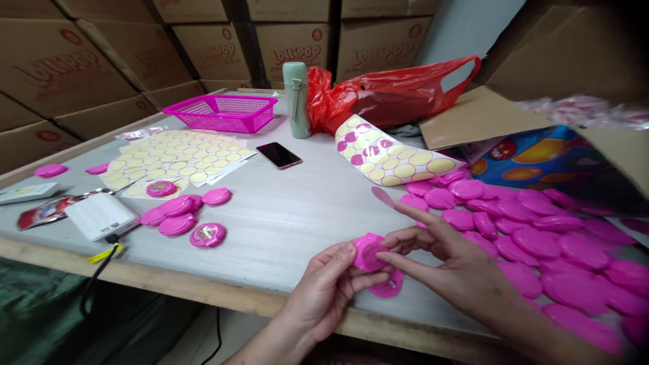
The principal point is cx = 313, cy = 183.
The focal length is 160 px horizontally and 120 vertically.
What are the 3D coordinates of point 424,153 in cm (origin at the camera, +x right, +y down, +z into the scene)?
(22.0, -8.0, 31.7)

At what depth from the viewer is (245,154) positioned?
0.474m

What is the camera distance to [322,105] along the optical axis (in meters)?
0.426

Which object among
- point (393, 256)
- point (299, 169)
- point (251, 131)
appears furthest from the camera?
point (251, 131)

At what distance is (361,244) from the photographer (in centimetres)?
19.3

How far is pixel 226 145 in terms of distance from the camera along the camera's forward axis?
503mm

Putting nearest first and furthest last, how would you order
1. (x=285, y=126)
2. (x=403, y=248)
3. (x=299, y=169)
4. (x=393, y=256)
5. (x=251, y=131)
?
(x=393, y=256) → (x=403, y=248) → (x=299, y=169) → (x=251, y=131) → (x=285, y=126)

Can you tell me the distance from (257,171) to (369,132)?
0.334m

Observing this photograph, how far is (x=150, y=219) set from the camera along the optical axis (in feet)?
1.012

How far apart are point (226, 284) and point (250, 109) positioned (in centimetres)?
82.7

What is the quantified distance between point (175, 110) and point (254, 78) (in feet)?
3.618

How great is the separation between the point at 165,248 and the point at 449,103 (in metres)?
0.798

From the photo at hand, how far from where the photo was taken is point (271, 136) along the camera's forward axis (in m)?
0.571

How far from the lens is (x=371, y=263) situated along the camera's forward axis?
0.189m

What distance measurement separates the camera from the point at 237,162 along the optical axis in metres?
0.449

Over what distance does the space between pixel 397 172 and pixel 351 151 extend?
156mm

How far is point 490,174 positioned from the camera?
363 mm

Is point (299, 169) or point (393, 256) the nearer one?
point (393, 256)

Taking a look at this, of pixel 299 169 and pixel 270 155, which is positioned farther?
pixel 270 155

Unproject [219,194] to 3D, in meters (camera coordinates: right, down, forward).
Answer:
(-0.207, 0.032, 0.347)

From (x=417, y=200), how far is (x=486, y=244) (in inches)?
5.13

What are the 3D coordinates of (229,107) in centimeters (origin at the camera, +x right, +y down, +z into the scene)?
(-38.4, -45.4, 71.6)
